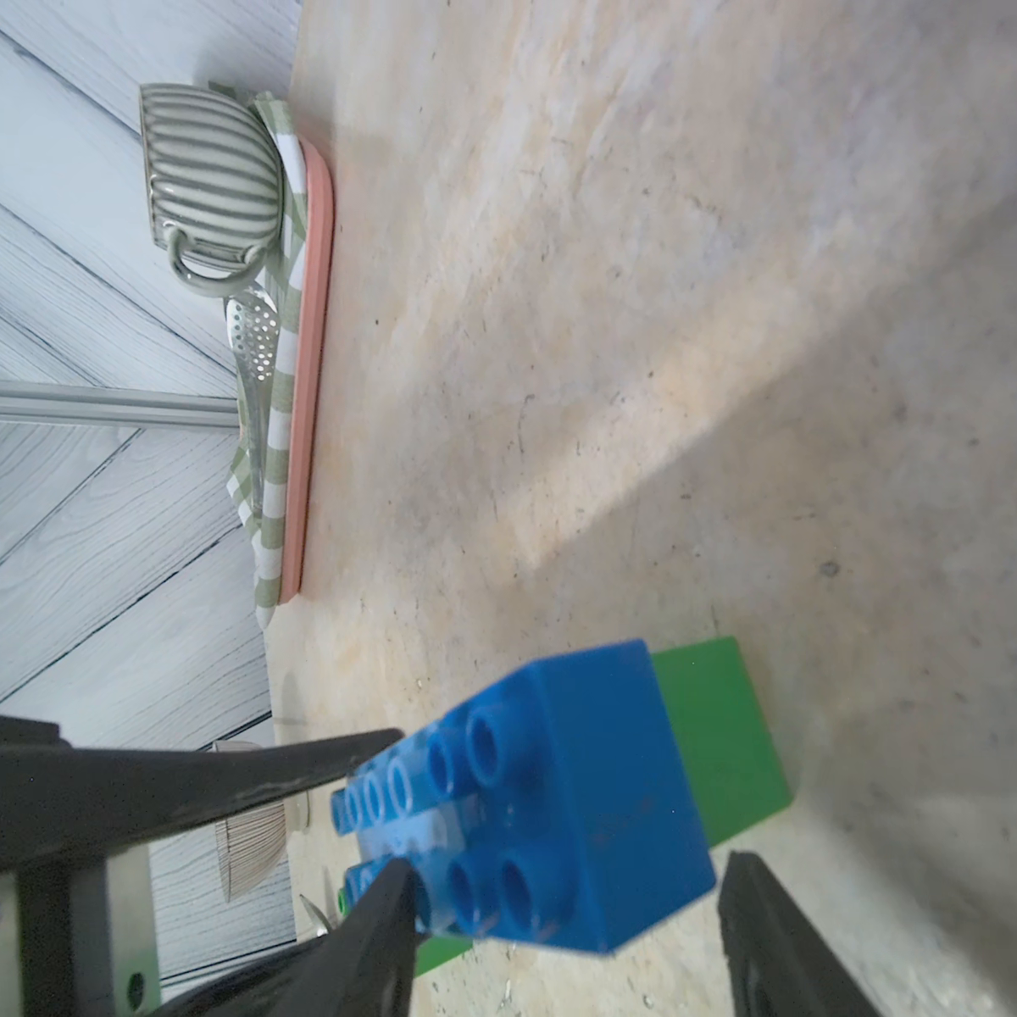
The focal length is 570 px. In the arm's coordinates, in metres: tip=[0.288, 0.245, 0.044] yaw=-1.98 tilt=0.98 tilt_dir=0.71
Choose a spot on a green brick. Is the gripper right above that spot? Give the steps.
Green brick: pixel (725, 731)
Going straight down, the gripper lands at: (583, 865)
Gap right in the picture ≈ 0.008 m
Gap up in the picture ≈ 0.017 m
Picture right, in the arm's axes = (cos(yaw), sin(yaw)) = (cos(-1.98), sin(-1.98)) = (-0.398, -0.917)
Picture up, in the arm's axes = (-sin(yaw), cos(yaw)) = (0.917, -0.398)
Move = gap right × picture right + gap up × picture up = 0.008 × (-0.398, -0.917) + 0.017 × (0.917, -0.398) = (0.012, -0.014) m
New position = tip + move = (0.288, 0.245) + (0.012, -0.014) = (0.300, 0.231) m
Length of the move = √(0.012² + (-0.014)²) = 0.018 m
Lined up (within 0.02 m)? 0.018 < 0.02, so yes
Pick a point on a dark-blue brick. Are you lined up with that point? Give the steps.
Dark-blue brick: pixel (585, 793)
Going straight down, the gripper lands at: (583, 865)
Gap right in the picture ≈ 0.019 m
Gap up in the picture ≈ 0.024 m
Picture right, in the arm's axes = (cos(yaw), sin(yaw)) = (cos(-1.98), sin(-1.98)) = (-0.398, -0.917)
Picture up, in the arm's axes = (-sin(yaw), cos(yaw)) = (0.917, -0.398)
Move = gap right × picture right + gap up × picture up = 0.019 × (-0.398, -0.917) + 0.024 × (0.917, -0.398) = (0.014, -0.027) m
New position = tip + move = (0.288, 0.245) + (0.014, -0.027) = (0.302, 0.218) m
Length of the move = √(0.014² + (-0.027)²) = 0.030 m
Lined up (within 0.02 m)? 0.030 ≥ 0.02, so no
